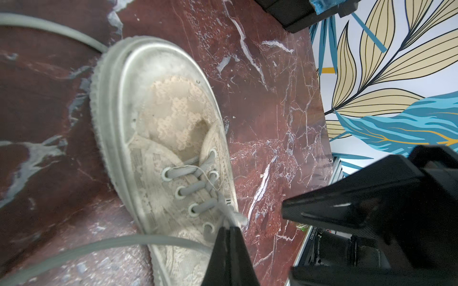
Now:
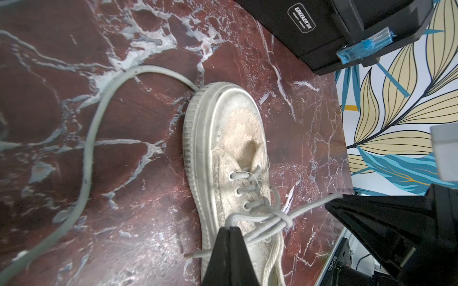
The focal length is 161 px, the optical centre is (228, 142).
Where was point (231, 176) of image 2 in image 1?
[167, 175]
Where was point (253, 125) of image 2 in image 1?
[197, 99]
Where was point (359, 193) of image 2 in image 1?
[337, 158]
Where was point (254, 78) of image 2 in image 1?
[207, 37]
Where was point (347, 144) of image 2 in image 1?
[325, 110]
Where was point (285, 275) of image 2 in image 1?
[264, 258]
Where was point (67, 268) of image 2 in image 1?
out of view
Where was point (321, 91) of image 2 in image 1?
[296, 52]
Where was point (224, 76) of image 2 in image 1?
[158, 33]
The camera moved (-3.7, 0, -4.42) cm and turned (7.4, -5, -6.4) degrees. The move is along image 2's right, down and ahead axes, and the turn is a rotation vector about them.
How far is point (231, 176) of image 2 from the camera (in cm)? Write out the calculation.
In image 1: (167, 175)
Lens distortion: small
Without the rotation = (167, 175) rotated by (-7.4, 5, 6.4) degrees = (176, 190)
Disparity in x = 176 - 231 = -55 px
Pixels from centre = 176 - 228 = -52 px
Depth = (focal length × move right - pixels from centre × move ahead) / disparity = (161 × (-3.7) - (-52) × (-4.42)) / (-55) = (-595.7 - 229.84) / (-55) = -825.54 / (-55) = 15.0 cm
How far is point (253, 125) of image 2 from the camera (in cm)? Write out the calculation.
In image 1: (197, 99)
Lens distortion: small
Without the rotation = (197, 99) rotated by (-7.4, 5, 6.4) degrees = (216, 119)
Disparity in x = 216 - 253 = -37 px
Pixels from centre = 216 - 228 = -12 px
Depth = (focal length × move right - pixels from centre × move ahead) / disparity = (161 × (-3.7) - (-12) × (-4.42)) / (-37) = (-595.7 - 53.04) / (-37) = -648.74 / (-37) = 17.5 cm
